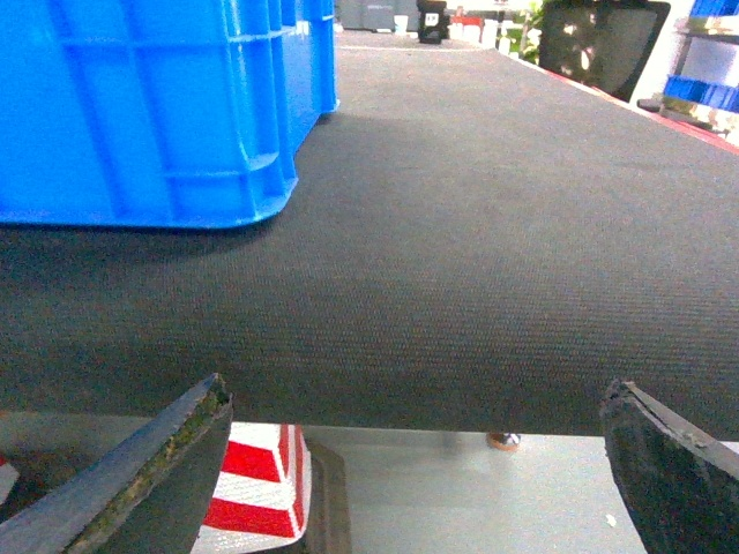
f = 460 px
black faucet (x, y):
Not found
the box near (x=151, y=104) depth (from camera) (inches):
7.3
